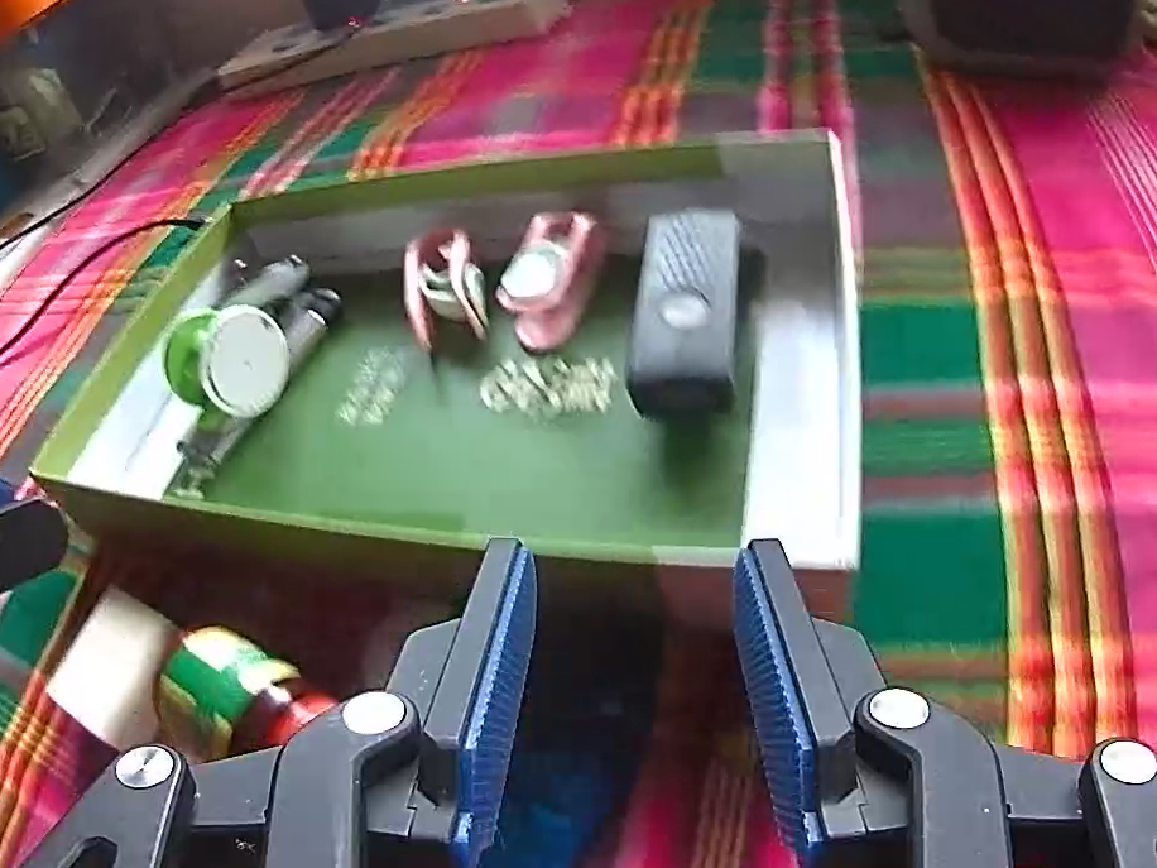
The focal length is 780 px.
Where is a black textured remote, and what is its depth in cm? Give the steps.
Location: (683, 321)
Endpoints: (634, 311), (738, 316)
Size in the image = sqrt((738 - 634)^2 + (316 - 311)^2) = 104 px
Real size ≈ 2.8 cm
Depth = focal length * real size / size in the image = 780 * 2.8 / 104 = 21.0 cm
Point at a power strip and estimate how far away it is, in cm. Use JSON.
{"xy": [494, 13], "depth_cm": 43.6}
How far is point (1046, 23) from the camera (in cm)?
28.4
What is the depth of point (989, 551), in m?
0.16
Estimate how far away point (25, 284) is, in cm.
38.1
